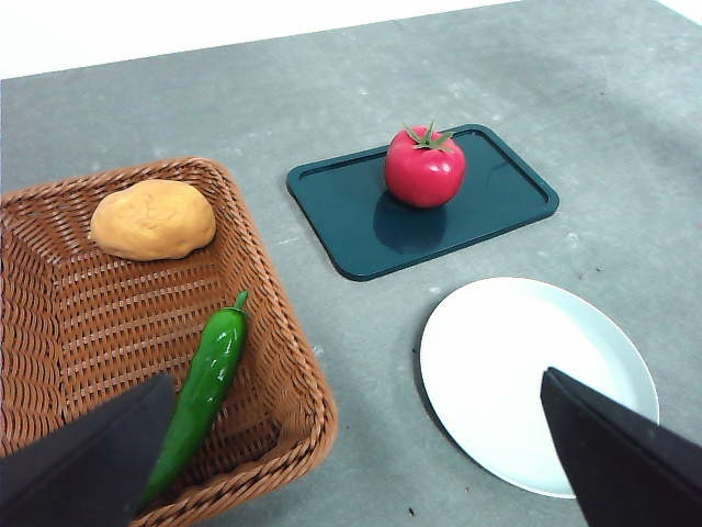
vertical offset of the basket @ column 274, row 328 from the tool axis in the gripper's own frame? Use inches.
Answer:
3.8 inches down.
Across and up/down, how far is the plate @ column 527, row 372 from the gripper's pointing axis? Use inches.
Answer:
5.4 inches to the right; 6.1 inches down.
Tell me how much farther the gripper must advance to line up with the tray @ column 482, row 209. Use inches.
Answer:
16.5 inches.
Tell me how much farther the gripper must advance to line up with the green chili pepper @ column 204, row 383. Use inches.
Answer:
7.2 inches.
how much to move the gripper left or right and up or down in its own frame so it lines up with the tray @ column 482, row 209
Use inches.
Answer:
5.2 inches to the right; 2.4 inches down.
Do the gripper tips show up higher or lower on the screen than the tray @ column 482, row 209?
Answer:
Lower.
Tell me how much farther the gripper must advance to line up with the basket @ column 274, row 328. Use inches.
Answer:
8.3 inches.
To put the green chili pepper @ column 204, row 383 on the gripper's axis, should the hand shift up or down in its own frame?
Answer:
Down.
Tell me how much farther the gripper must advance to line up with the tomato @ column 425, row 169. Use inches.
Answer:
14.8 inches.
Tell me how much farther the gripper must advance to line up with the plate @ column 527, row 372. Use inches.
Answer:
9.7 inches.
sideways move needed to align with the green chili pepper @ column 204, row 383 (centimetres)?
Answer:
10.6 centimetres to the left.
